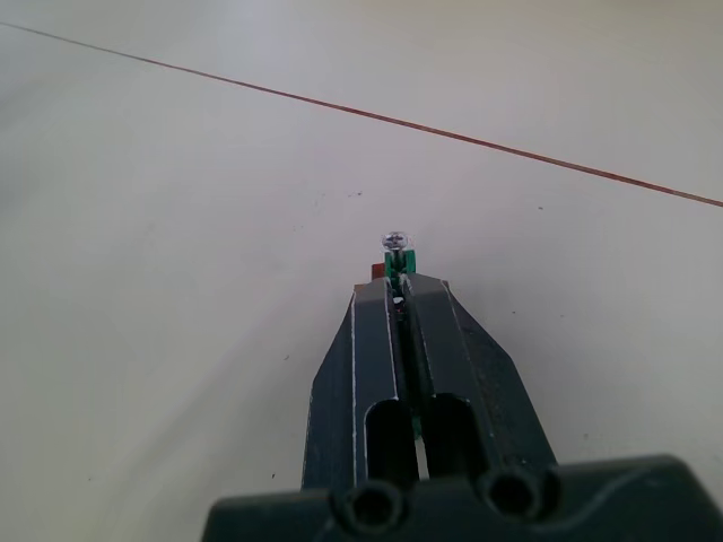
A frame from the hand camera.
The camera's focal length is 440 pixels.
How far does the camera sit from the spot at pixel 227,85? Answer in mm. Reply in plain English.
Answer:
The spot at pixel 227,85 is at a depth of 235 millimeters.
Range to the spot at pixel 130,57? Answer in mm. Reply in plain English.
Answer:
From the viewpoint of this photo, the spot at pixel 130,57 is 273 millimeters away.
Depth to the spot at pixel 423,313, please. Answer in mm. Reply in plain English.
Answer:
The spot at pixel 423,313 has a depth from the camera of 76 millimeters.
